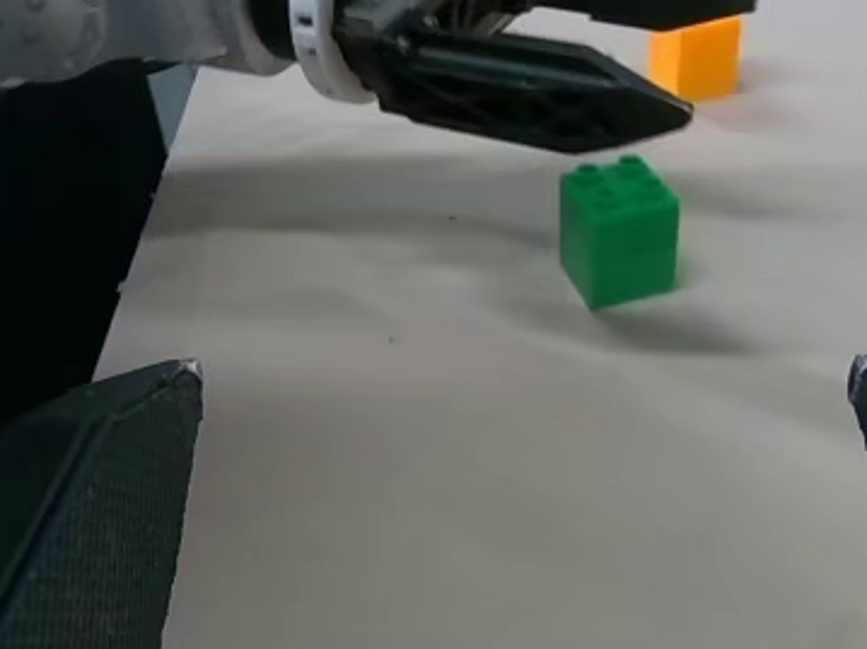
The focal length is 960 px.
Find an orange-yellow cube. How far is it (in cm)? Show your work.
Pixel: (696, 59)
Opposite edges: (648, 60), (740, 60)
Span in pixels = 740 − 648 = 92 px
True span ≈ 4.0 cm
Depth = focal length × true span ÷ span in pixels = 960 × 4.0 ÷ 92 = 41.7 cm
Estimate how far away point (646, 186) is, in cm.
29.7
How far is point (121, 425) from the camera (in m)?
0.078
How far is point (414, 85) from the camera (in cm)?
25.7
